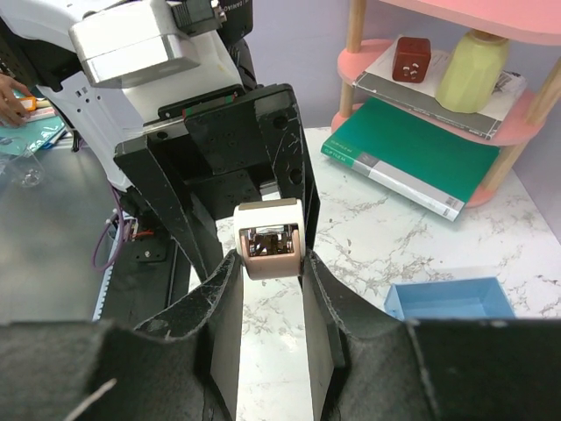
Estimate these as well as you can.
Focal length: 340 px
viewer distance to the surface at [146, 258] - 66.2 cm
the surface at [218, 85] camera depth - 18.4 cm
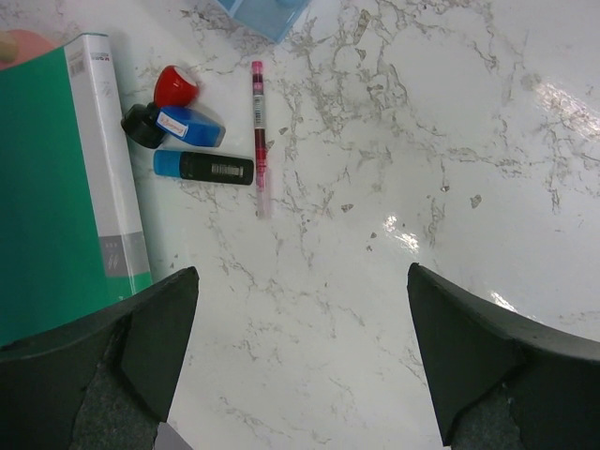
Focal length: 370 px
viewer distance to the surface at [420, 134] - 29.4 cm
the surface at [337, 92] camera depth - 31.1 cm
